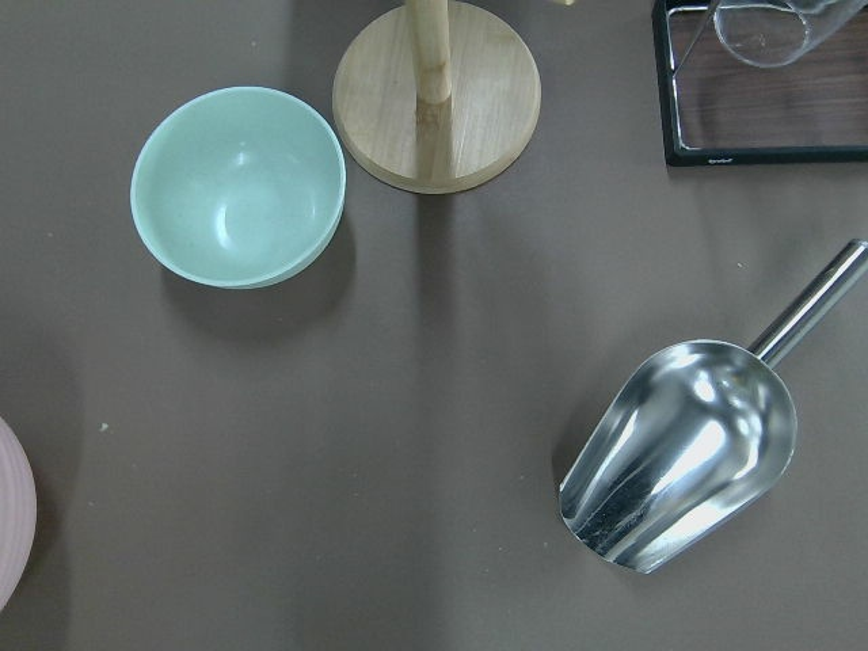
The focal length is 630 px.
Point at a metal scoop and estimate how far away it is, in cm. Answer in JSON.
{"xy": [695, 440], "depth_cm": 37.4}
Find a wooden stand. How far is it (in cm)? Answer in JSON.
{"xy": [436, 102], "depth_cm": 44.2}
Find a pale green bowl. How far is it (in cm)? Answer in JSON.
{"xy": [239, 176], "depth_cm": 43.3}
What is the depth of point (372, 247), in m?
0.434
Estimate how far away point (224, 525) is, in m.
0.397
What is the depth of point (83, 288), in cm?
43.7
